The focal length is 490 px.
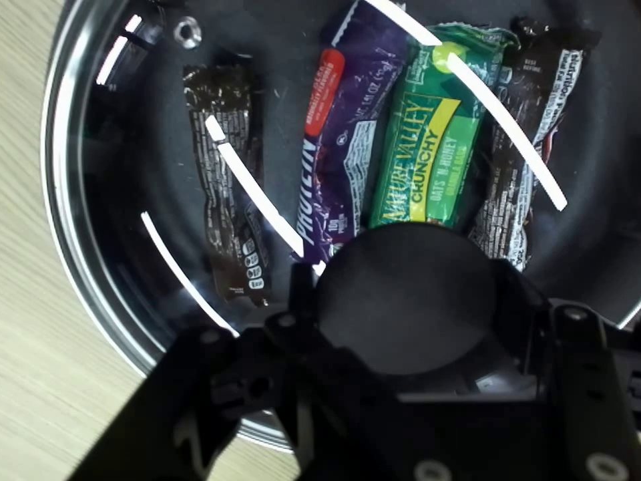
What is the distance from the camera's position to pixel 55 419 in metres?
0.367

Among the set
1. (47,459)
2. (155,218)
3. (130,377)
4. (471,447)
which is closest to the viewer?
(471,447)

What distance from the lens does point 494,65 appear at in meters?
0.212

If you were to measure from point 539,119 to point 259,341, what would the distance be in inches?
6.65

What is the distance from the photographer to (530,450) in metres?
0.083

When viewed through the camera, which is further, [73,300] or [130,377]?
[130,377]

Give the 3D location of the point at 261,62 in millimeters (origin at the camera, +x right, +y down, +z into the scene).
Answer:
(-29, -86, 233)

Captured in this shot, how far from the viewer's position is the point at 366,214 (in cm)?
26.3

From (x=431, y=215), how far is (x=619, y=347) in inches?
5.37

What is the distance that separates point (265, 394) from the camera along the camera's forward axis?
0.115 m

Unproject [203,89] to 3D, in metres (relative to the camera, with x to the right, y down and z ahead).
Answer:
(-0.051, -0.066, 0.211)

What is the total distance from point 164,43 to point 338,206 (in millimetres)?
112

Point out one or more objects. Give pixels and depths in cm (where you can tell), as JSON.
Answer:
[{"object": "purple bar", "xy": [347, 120], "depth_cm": 21.5}, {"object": "green bar", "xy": [437, 153], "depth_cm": 23.0}, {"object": "dark brown bar", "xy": [227, 200], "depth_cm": 23.9}, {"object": "round glass lid", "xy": [621, 200]}]

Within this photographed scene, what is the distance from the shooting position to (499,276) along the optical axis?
0.499 feet

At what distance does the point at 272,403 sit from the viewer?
0.116 m

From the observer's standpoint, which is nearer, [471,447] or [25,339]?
[471,447]

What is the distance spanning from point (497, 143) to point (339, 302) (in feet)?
0.417

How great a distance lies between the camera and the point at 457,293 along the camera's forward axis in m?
0.152
